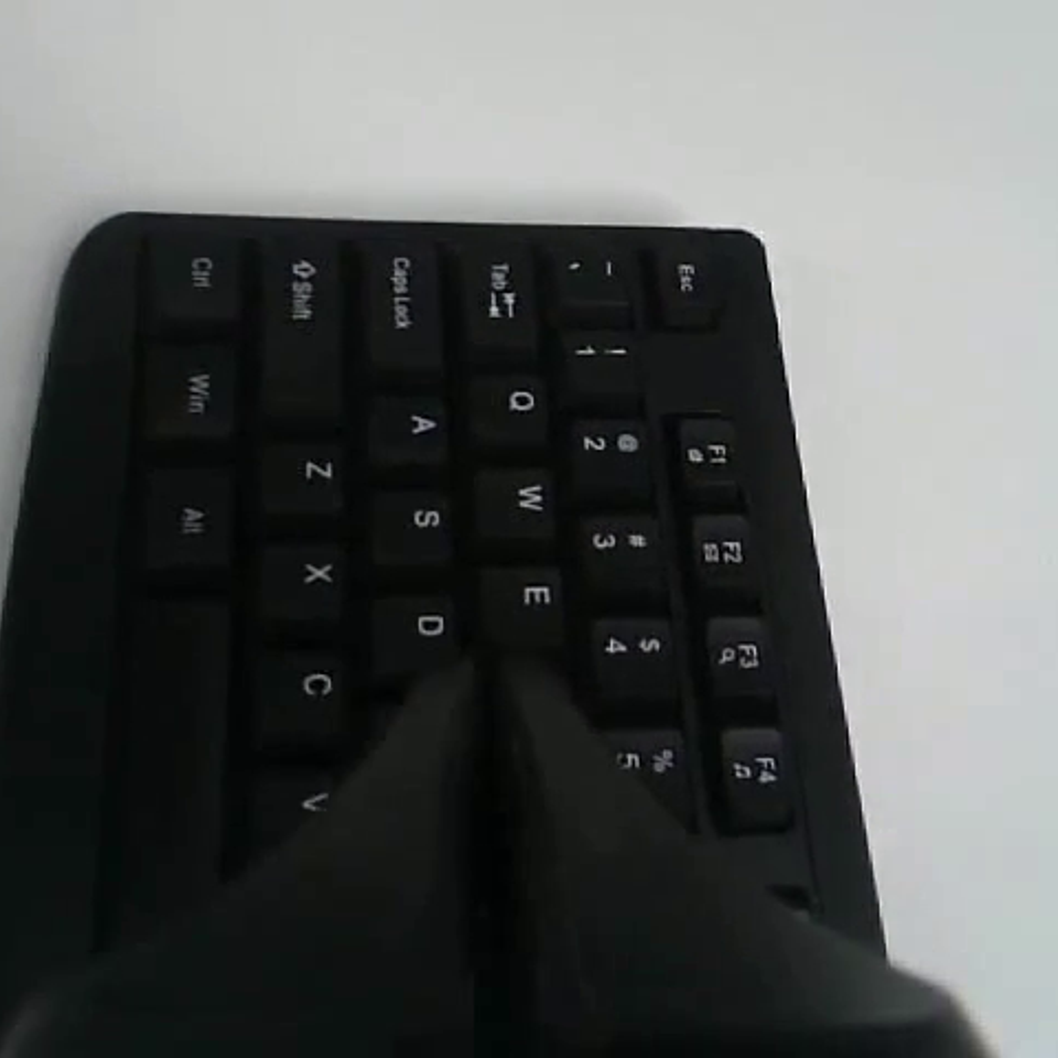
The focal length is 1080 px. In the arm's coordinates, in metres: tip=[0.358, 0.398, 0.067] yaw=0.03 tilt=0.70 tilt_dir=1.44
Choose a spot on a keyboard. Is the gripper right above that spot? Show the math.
Keyboard: at (344, 457)
Going straight down, the gripper lands at: (412, 815)
Gap right in the image ≈ -0.016 m
Gap up in the image ≈ 0.062 m
Image right, in the arm's axes = (cos(yaw), sin(yaw)) = (cos(0.03), sin(0.03)) = (1.000, 0.030)
Image up, in the arm's axes = (-sin(yaw), cos(yaw)) = (-0.030, 1.000)
Move = gap right * image right + gap up * image up = -0.016 * (1.000, 0.030) + 0.062 * (-0.030, 1.000) = (-0.018, 0.062) m
Goal = tip + move = (0.358, 0.398) + (-0.018, 0.062) = (0.340, 0.460) m
Distance to move = sqrt((-0.018)^2 + 0.062^2) = 0.065 m
Lined up (within 0.02 m)? 0.065 >= 0.02, so no
